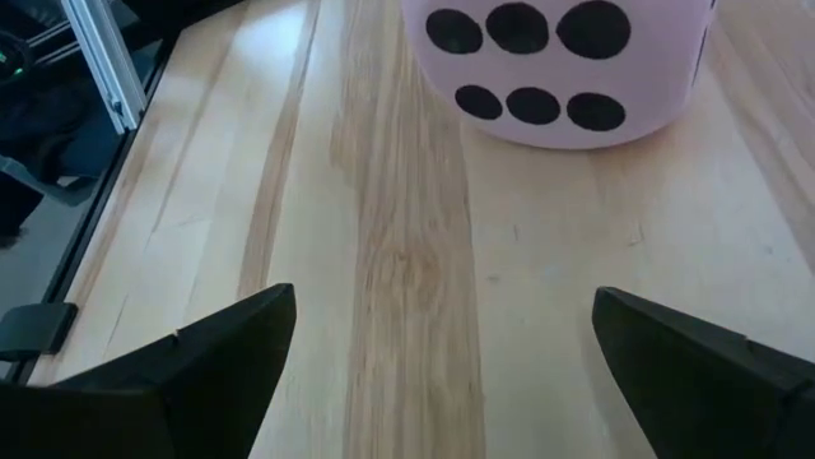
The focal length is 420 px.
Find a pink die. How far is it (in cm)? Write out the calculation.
Position in the image: (567, 72)
Edges: (425, 74), (695, 74)
Span in the image = 695 − 425 = 270 px
Physical span ≈ 7.8 cm
Distance from the camera = focal length × physical span ÷ span in the image = 420 × 7.8 ÷ 270 = 12.1 cm
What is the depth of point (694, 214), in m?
0.121
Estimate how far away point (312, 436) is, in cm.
13.5
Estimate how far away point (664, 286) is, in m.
0.115
